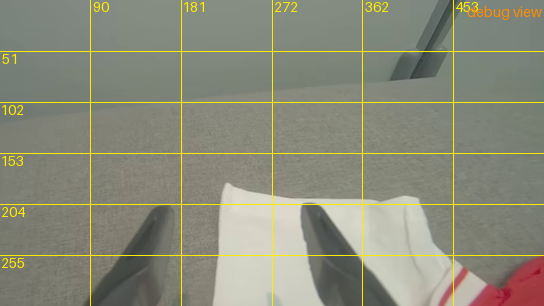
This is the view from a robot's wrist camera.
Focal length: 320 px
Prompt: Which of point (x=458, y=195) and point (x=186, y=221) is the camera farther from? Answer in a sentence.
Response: Looking at point (x=458, y=195) and point (x=186, y=221), the one further back is point (x=458, y=195).

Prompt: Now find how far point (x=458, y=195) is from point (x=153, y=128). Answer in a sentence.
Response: The straight-line distance between point (x=153, y=128) and point (x=458, y=195) is 22cm.

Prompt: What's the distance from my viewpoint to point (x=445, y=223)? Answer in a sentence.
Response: Seen from the camera, point (x=445, y=223) lies at a depth of 21cm.

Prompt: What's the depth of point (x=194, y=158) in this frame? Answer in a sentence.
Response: Point (x=194, y=158) lies at roughly 22cm from the camera.

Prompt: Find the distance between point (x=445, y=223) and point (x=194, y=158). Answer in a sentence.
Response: From point (x=445, y=223) to point (x=194, y=158) it is 17cm.

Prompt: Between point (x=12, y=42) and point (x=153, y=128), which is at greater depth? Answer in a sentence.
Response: For point (x=12, y=42) versus point (x=153, y=128), the deeper object is point (x=12, y=42).

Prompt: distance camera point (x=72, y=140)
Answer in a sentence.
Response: The distance from the camera to point (x=72, y=140) is 21cm.

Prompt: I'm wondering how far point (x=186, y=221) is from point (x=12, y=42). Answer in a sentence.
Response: The direct distance between point (x=12, y=42) and point (x=186, y=221) works out to 37cm.

